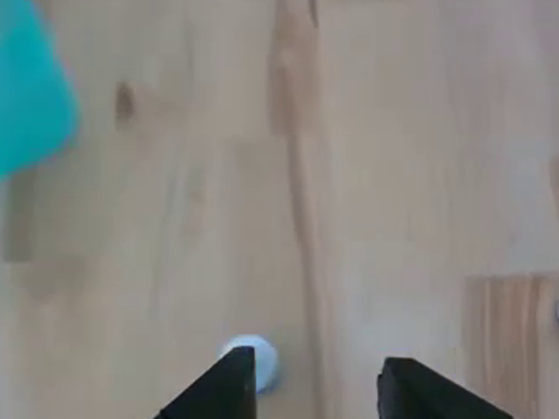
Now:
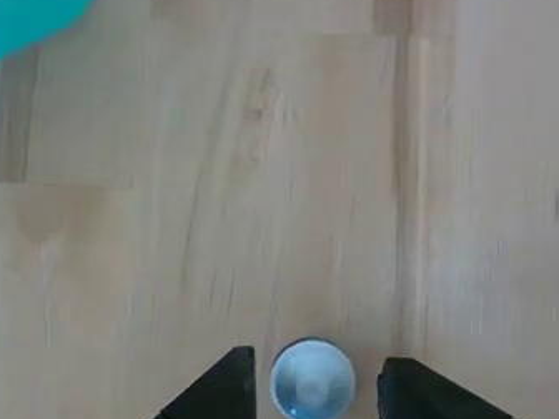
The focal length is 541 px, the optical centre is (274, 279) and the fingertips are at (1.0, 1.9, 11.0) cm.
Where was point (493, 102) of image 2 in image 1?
[357, 173]
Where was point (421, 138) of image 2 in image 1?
[312, 202]
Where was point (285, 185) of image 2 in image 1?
[221, 243]
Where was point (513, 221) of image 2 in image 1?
[381, 251]
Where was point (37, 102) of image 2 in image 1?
[37, 202]
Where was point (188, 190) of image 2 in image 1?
[153, 253]
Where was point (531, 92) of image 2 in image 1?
[382, 164]
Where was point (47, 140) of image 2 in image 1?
[46, 229]
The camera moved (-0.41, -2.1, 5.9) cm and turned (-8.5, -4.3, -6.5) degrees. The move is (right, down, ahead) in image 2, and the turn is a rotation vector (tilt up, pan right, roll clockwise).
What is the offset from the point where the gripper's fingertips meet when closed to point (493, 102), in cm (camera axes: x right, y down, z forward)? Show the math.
Same point in image 1: (357, 173)
Lens distortion: small
Without the rotation = (357, 173) rotated by (8.5, 4.3, 6.5) degrees = (420, 97)
Parallax in x = 420 - 493 = -73 px
Pixels from centre = 420 - 274 = 146 px
Depth = (focal length * move right - pixels from centre * move ahead) / parallax = (541 * (-0.41) - 146 * 5.9) / (-73) = (-221.81 - 861.4) / (-73) = -1083.21 / (-73) = 14.8 cm
Right of the camera = (x - centre x) * depth / focal length = (493 - 274) * 14.8 / 541 = 6.0 cm
Down from the camera = (y - centre y) * depth / focal length = (102 - 279) * 14.8 / 541 = -4.8 cm
From the fingertips = (right, down, depth) - fingertips = (6.0, -4.8, 14.8) - (1.0, 1.9, 11.0) = (5.0, -6.7, 3.8) cm
If I closed now, would that point be between the fingertips? no
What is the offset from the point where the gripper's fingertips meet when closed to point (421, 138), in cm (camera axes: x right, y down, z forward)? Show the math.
Same point in image 1: (312, 202)
Lens distortion: small
Without the rotation = (312, 202) rotated by (8.5, 4.3, 6.5) degrees = (369, 124)
Parallax in x = 369 - 421 = -52 px
Pixels from centre = 369 - 274 = 95 px
Depth = (focal length * move right - pixels from centre * move ahead) / parallax = (541 * (-0.41) - 95 * 5.9) / (-52) = (-221.81 - 560.5) / (-52) = -782.31 / (-52) = 15.0 cm
Right of the camera = (x - centre x) * depth / focal length = (421 - 274) * 15.0 / 541 = 4.1 cm
Down from the camera = (y - centre y) * depth / focal length = (138 - 279) * 15.0 / 541 = -3.9 cm
From the fingertips = (right, down, depth) - fingertips = (4.1, -3.9, 15.0) - (1.0, 1.9, 11.0) = (3.1, -5.8, 4.0) cm
If I closed now, would that point be between the fingertips? no
